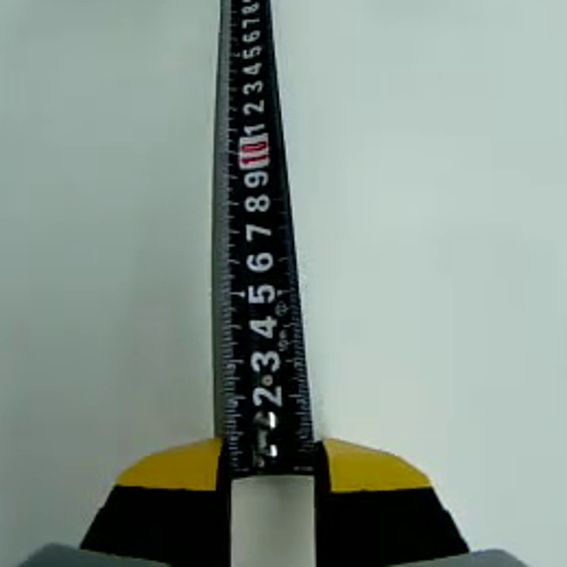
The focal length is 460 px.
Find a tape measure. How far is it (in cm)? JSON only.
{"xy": [264, 395], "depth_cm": 12.0}
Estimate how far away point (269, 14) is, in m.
0.188
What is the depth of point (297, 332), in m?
0.128
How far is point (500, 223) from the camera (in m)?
0.166
